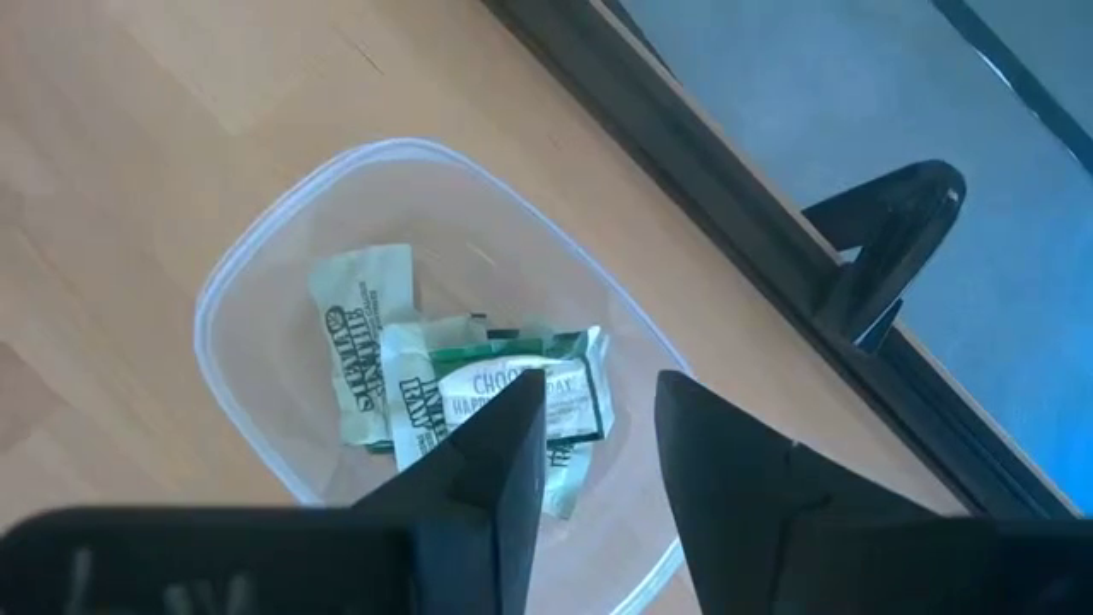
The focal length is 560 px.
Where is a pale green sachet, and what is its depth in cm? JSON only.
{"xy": [362, 281], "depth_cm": 17.7}
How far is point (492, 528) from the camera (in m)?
0.056
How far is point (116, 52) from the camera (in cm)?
18.1
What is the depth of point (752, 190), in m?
0.196
